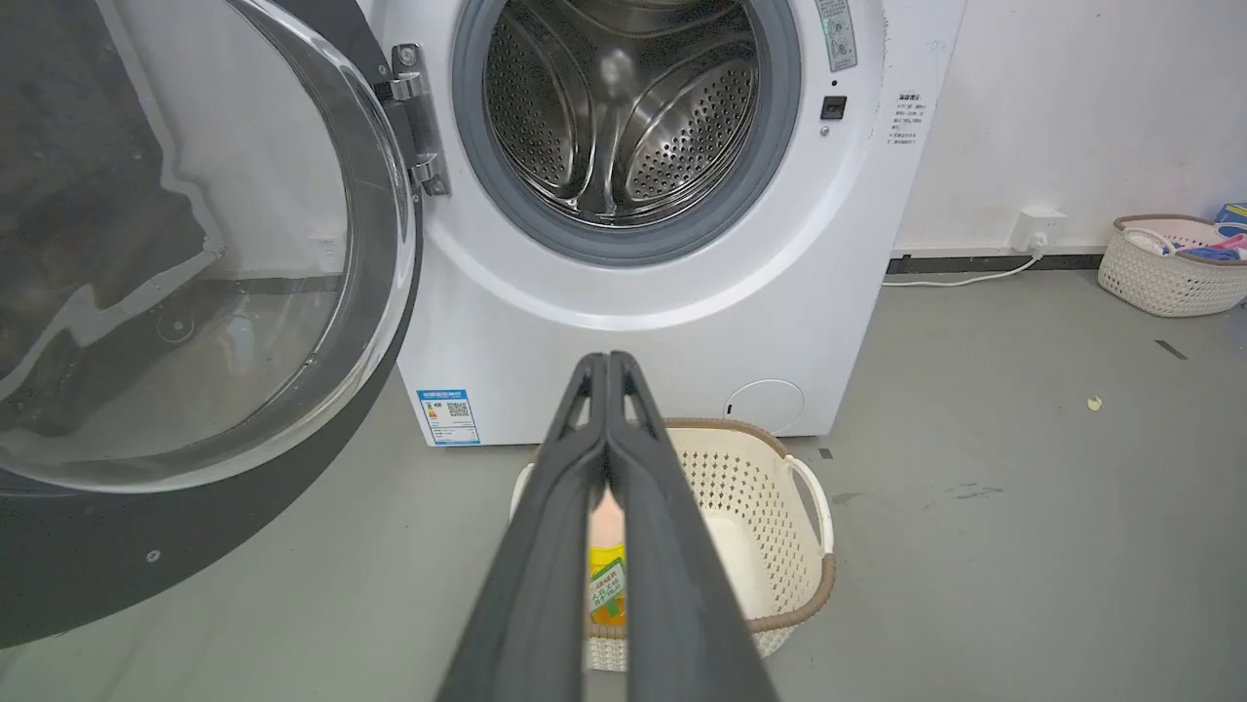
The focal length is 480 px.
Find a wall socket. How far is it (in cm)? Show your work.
Pixel: (1040, 220)
Opposite edges: (1012, 230), (1065, 230)
Apparent span = 1065 − 1012 = 53 px
Physical span ≈ 11.8 cm
Depth = focal length × physical span / apparent span = 480 × 11.8 / 53 = 106.9 cm
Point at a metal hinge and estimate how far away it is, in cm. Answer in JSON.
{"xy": [409, 91], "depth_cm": 43.2}
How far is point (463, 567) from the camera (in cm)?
59.0
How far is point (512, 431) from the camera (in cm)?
69.2
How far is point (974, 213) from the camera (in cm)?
107.2
